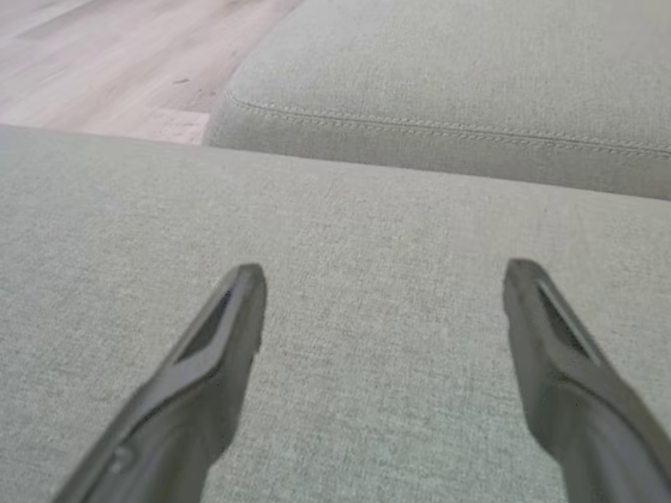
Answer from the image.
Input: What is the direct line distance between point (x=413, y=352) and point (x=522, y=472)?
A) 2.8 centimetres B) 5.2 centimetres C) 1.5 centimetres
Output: B
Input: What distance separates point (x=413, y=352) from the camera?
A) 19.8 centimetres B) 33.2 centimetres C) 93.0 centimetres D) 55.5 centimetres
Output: A
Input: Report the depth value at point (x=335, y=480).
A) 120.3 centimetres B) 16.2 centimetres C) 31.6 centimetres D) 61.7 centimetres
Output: B
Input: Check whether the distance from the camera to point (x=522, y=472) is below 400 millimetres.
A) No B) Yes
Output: B
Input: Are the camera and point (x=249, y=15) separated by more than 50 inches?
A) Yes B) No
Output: A
